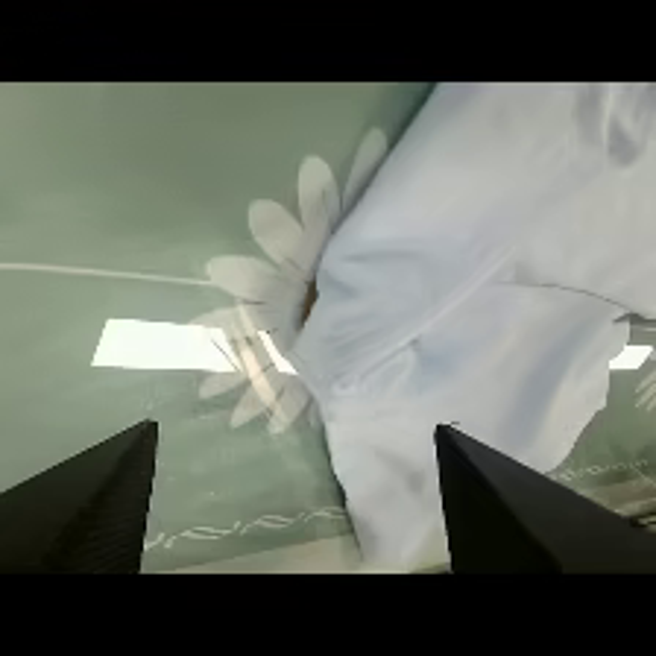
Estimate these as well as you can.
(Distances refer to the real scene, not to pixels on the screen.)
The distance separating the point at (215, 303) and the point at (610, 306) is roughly 22.2 cm.
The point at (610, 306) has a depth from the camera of 35.1 cm.
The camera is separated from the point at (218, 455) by 26.5 cm.
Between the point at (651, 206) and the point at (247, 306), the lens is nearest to the point at (247, 306).
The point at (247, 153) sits 19.7 cm from the camera.
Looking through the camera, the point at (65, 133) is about 16.7 cm away.
